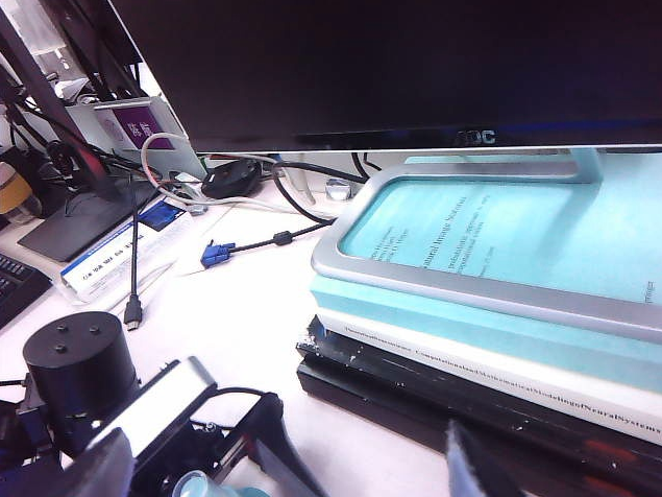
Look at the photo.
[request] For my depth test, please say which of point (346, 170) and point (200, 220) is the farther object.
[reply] point (200, 220)
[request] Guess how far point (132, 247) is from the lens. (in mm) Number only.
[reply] 678
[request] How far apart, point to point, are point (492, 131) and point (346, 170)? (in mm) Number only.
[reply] 324
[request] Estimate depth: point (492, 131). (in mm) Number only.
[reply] 264
